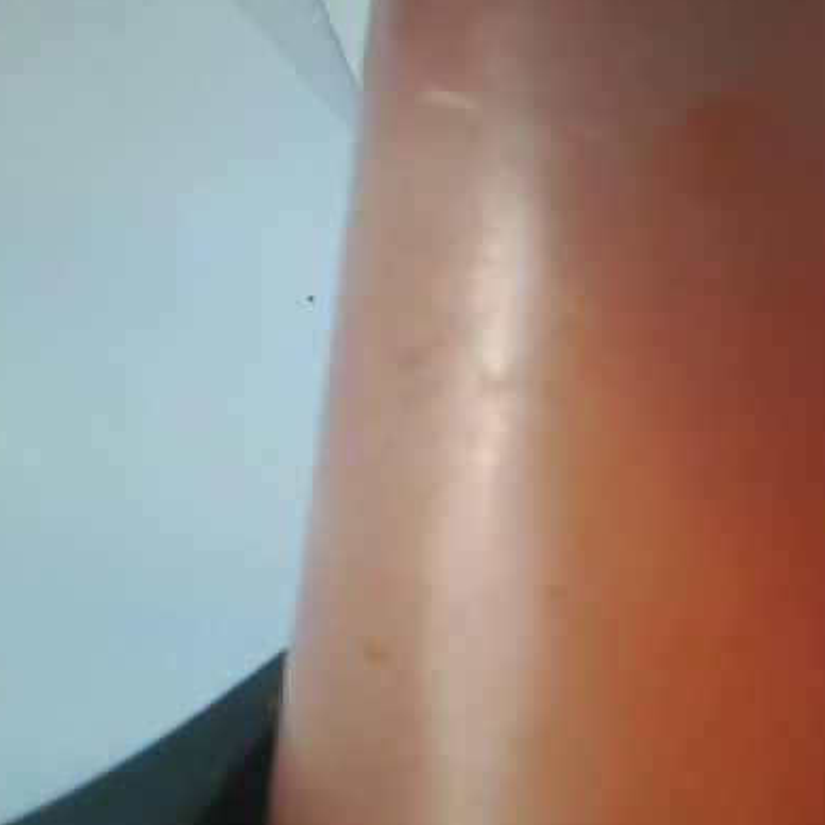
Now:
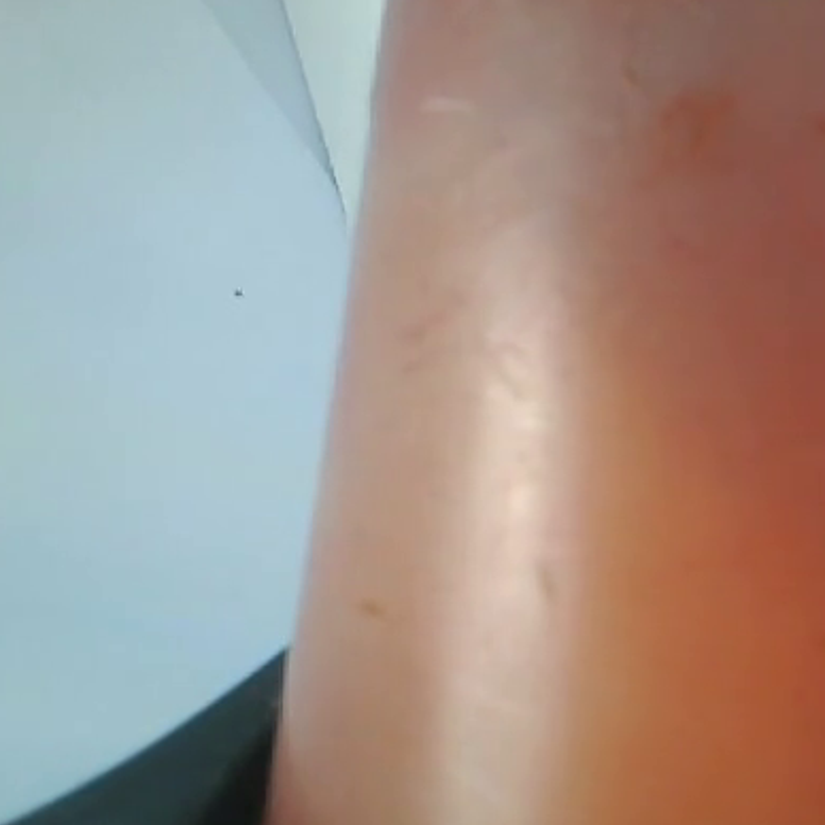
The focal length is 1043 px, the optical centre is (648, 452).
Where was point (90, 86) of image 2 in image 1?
[146, 106]
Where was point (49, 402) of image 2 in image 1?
[140, 419]
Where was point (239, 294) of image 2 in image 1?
[308, 297]
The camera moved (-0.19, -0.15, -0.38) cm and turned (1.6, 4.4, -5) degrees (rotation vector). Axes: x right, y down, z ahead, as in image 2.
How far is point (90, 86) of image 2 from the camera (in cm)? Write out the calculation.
In image 1: (146, 106)
Lens distortion: small
With the camera's turn undone = (146, 106) rotated by (-1.6, -4.4, 5) degrees = (81, 78)
Shift in x = 81 - 90 = -9 px, too small to triangulate
Estimated depth: about 42.1 cm
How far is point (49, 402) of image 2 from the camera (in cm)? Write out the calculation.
In image 1: (140, 419)
Lens distortion: small
With the camera's turn undone = (140, 419) rotated by (-1.6, -4.4, 5) degrees = (41, 398)
Shift in x = 41 - 49 = -8 px, too small to triangulate
Estimated depth: about 42.9 cm
